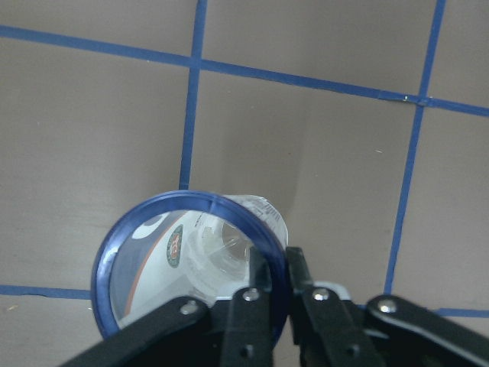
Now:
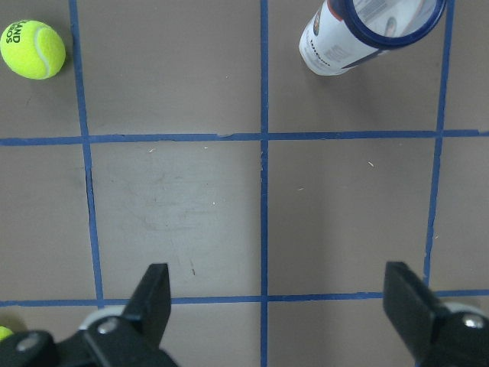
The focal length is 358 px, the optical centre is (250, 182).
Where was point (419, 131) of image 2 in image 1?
[360, 304]
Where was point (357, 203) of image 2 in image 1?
out of view
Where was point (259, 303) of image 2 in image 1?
out of view
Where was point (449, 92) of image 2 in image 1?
[398, 263]
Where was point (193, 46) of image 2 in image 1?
[86, 177]
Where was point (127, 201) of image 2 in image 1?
out of view
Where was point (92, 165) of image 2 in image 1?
out of view
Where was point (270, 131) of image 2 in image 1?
hidden
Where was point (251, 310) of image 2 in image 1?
out of view
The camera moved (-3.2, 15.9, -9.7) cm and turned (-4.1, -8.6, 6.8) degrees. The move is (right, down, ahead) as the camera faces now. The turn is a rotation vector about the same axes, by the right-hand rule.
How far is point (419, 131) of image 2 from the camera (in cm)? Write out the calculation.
Match in image 1: (360, 304)
Lens distortion: small
Without the rotation = (360, 304) rotated by (4.1, 8.6, -6.8) degrees = (432, 265)
Disparity in y = 265 - 131 = 134 px
Pixels from centre = 265 - 182 = 83 px
Depth = (focal length * move down - pixels from centre * move ahead) / disparity = (358 * 15.9 - 83 * (-9.7)) / 134 = (5692.2 - (-805.1)) / 134 = 6497.3 / 134 = 48.5 cm
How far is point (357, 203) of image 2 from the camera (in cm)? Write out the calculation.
Match in image 1: out of view, so can't triangulate
Depth by eye ~ 50.0 cm
